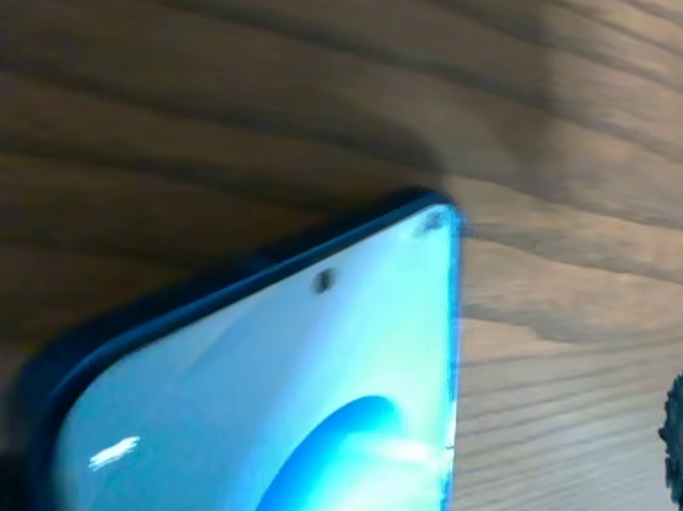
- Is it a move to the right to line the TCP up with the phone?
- No.
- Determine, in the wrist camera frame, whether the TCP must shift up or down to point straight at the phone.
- Up.
